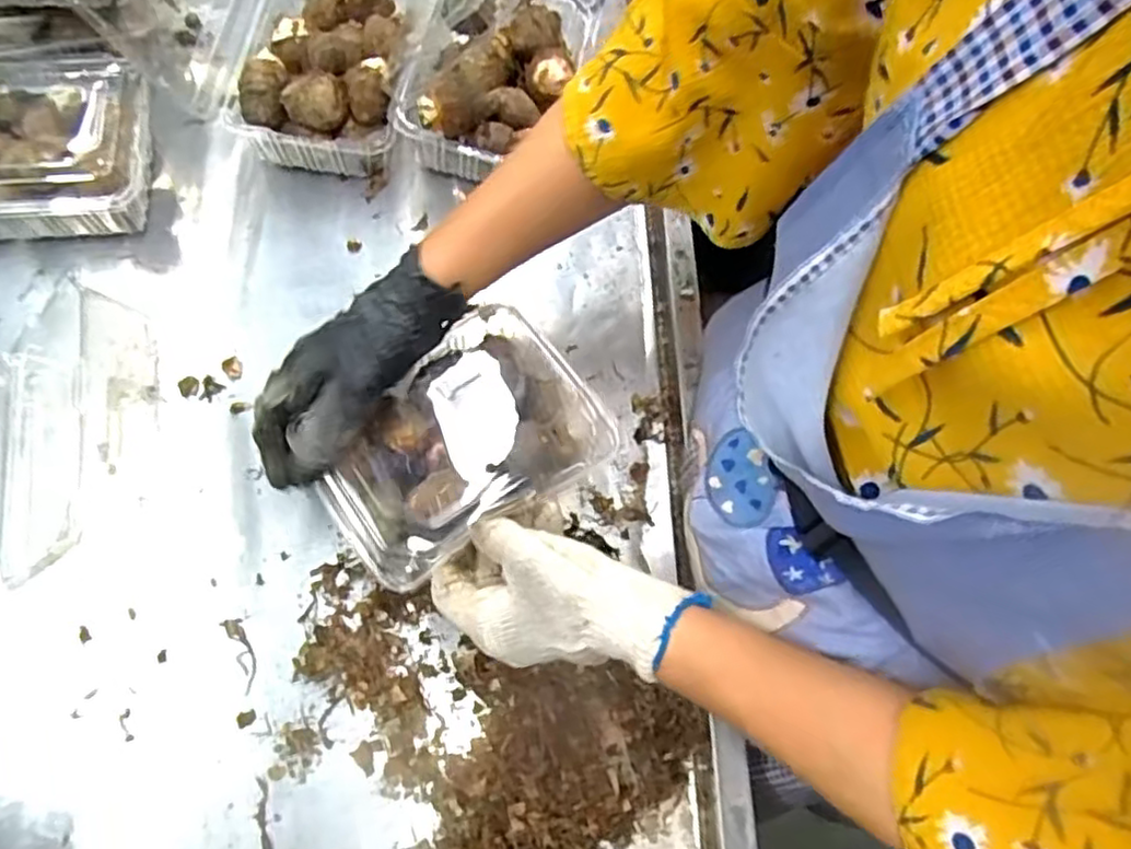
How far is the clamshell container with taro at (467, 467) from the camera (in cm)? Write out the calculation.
Endpoints: (344, 540), (567, 360)
Real span ≈ 17.8 cm
Span in the image = √((567 − 344)² + (540 − 360)²) = 287 px
Focal length ≈ 730 px
Depth = focal length × real span / span in the image = 730 × 17.8 / 287 = 45.3 cm
